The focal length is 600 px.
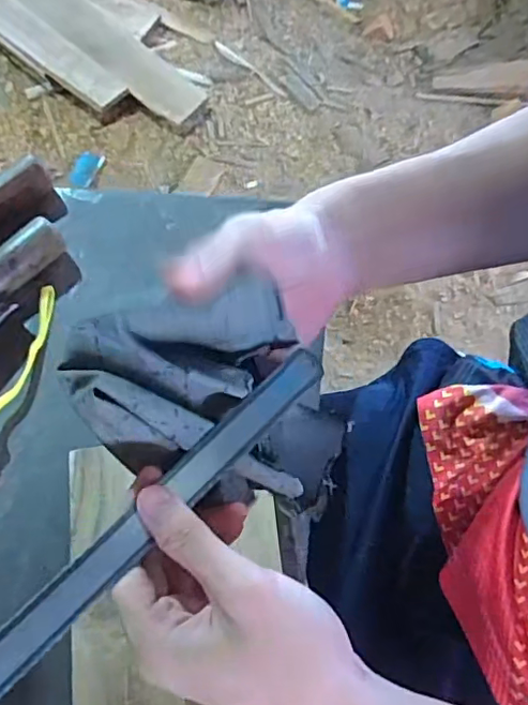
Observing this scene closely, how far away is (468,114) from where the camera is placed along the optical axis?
1697 millimetres

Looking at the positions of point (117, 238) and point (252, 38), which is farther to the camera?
point (252, 38)

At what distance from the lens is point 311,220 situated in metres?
0.332

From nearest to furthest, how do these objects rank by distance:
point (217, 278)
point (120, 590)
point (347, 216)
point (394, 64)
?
1. point (120, 590)
2. point (217, 278)
3. point (347, 216)
4. point (394, 64)

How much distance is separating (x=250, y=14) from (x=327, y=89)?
33.3cm

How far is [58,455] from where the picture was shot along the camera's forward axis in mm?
450

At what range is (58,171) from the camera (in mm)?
1619

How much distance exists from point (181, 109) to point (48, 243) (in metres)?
1.306

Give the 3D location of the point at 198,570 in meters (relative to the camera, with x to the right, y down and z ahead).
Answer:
(-0.026, 0.090, 0.224)

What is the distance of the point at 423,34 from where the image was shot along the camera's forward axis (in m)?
1.804

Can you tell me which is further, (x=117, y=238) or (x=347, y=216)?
(x=117, y=238)

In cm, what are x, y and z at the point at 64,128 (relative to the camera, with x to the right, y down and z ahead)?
(-52.3, -54.2, 171.9)

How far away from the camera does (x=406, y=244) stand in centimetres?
36.2

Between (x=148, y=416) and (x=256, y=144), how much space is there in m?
1.511

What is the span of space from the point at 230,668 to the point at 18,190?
0.464 m

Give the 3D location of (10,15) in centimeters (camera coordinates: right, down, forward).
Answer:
(-68.4, -85.2, 183.2)

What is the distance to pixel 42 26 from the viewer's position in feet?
5.873

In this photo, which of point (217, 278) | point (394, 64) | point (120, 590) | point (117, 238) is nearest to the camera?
point (120, 590)

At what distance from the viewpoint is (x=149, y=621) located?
0.224 metres

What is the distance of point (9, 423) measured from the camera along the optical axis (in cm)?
46.0

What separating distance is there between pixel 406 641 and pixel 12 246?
0.429 m

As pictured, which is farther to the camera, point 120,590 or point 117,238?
point 117,238

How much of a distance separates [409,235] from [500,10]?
179.0cm
